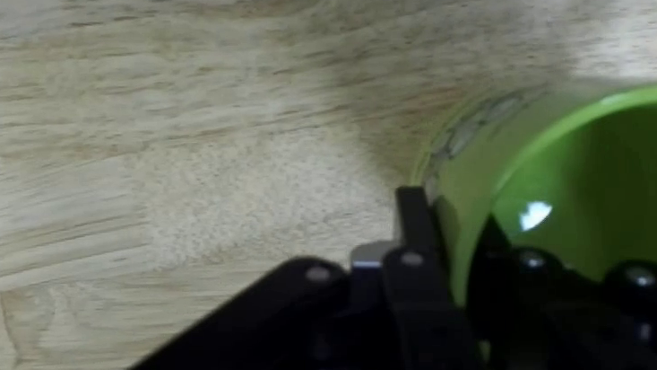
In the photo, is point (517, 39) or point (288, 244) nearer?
point (517, 39)

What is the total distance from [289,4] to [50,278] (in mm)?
151

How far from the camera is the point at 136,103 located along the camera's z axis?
255mm

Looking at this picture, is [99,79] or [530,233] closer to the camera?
[530,233]

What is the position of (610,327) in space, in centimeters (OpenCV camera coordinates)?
(4.3, 2.1, 10.1)

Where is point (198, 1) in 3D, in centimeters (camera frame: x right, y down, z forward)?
(-4.9, -6.9, 24.4)

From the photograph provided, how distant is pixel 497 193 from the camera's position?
0.134 meters

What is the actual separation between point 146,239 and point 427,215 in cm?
15.5

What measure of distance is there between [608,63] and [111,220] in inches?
8.06

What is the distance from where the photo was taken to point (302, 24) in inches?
9.68

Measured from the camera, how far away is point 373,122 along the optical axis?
256 millimetres

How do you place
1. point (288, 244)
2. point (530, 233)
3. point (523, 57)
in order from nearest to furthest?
point (530, 233) < point (523, 57) < point (288, 244)

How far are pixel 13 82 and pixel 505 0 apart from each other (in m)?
0.191

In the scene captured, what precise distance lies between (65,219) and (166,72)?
0.075 metres

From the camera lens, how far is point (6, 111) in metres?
0.257

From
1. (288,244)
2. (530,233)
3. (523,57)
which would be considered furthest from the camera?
(288,244)

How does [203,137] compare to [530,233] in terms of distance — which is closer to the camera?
[530,233]

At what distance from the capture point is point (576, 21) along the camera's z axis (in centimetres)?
24.4

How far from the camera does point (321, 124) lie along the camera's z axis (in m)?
0.256

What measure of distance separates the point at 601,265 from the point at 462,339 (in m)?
0.146

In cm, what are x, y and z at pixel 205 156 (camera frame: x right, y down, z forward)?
(-4.9, -1.1, 26.1)

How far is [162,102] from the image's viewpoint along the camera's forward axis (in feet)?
0.836

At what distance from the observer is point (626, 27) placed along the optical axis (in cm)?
24.4
